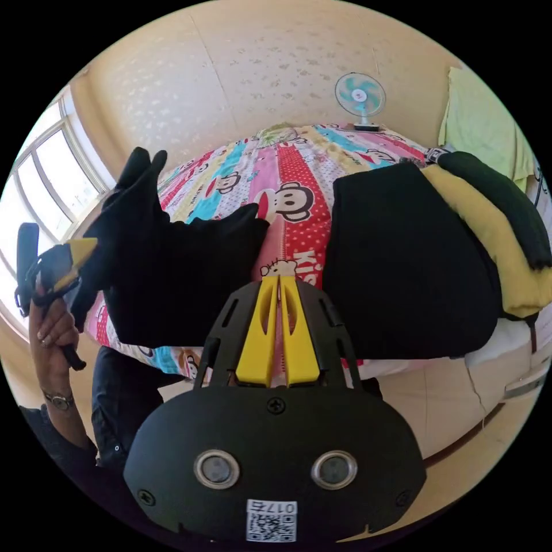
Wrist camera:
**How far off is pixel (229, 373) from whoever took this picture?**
2.3 inches

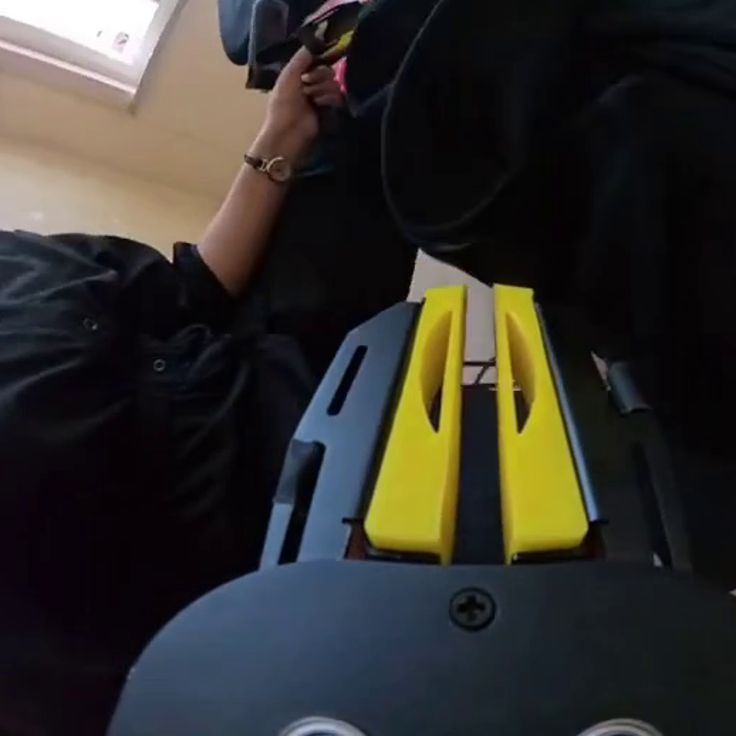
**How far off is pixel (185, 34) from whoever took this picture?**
46.0 inches

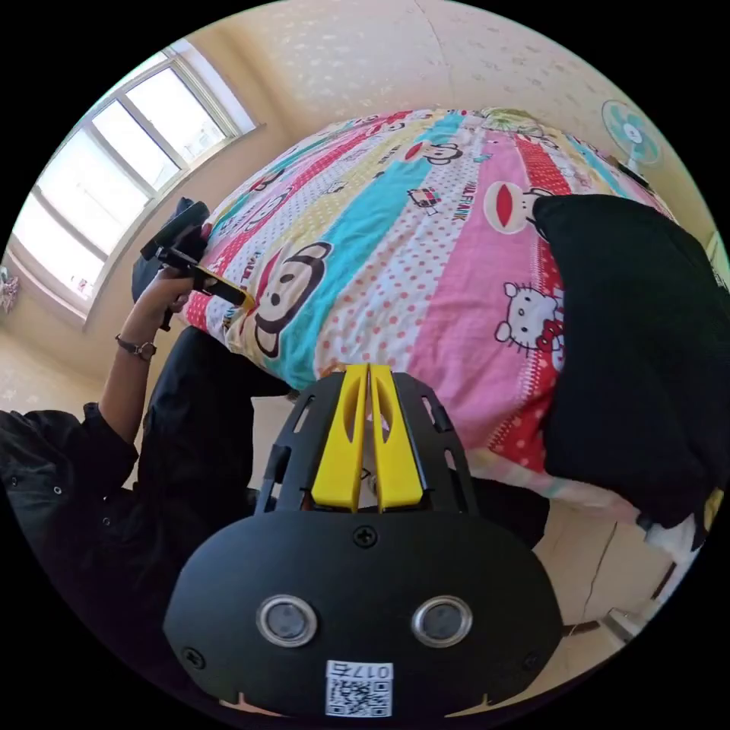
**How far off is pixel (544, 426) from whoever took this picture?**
5.9 inches

